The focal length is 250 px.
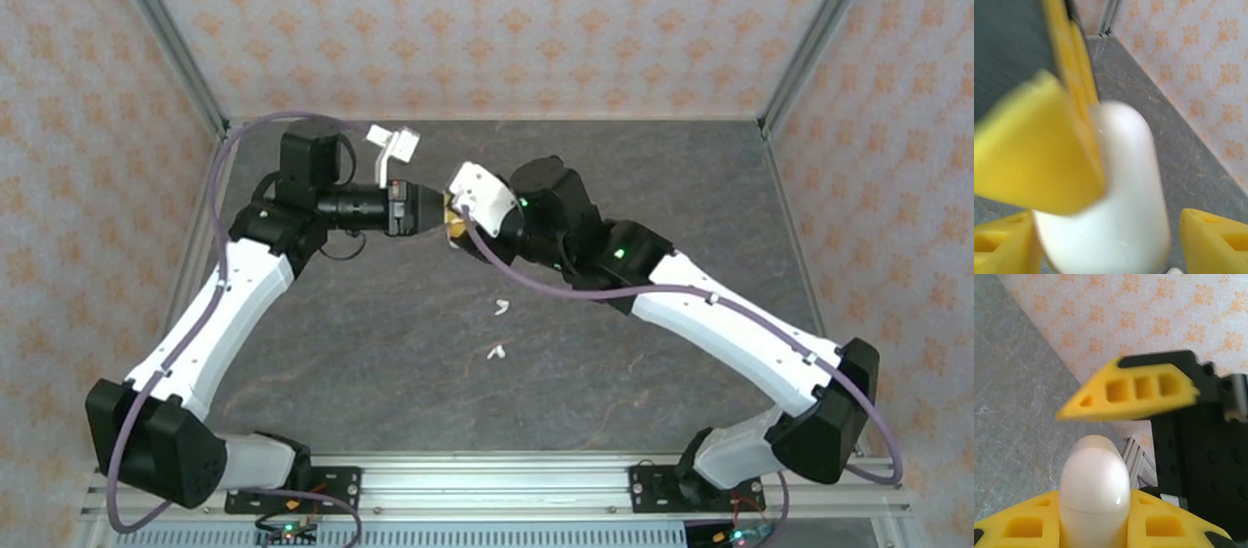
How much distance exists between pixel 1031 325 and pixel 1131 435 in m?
0.482

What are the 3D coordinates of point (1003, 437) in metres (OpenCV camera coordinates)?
(-0.207, 0.050, 0.451)

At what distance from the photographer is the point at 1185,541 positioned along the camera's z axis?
5.8cm

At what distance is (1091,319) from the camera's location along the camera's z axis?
0.727 meters

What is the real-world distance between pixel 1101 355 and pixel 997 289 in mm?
350

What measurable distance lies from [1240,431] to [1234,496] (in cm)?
3.1

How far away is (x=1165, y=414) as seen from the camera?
161mm

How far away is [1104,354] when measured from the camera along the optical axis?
0.764m

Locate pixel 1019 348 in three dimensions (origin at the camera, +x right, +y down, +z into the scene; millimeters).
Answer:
(-237, -162, 611)

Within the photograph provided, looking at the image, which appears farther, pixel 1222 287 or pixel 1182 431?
pixel 1222 287

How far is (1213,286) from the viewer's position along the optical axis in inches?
24.43

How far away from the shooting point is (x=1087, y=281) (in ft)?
2.248

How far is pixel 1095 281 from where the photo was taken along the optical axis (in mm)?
680

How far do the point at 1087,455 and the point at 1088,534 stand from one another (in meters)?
0.021

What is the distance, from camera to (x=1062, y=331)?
766 millimetres

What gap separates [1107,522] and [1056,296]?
77.8 cm

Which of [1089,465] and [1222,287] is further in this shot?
[1222,287]

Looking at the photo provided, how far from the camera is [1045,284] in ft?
2.350

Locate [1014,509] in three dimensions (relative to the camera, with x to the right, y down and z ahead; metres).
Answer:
(-0.028, 0.029, 0.068)

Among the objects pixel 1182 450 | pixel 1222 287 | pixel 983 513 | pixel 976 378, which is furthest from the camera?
pixel 1222 287

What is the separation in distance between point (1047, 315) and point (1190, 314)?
0.422 meters

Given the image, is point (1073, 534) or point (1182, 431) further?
point (1182, 431)

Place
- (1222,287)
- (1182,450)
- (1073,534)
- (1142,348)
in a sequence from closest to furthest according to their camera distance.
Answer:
(1073,534), (1182,450), (1222,287), (1142,348)
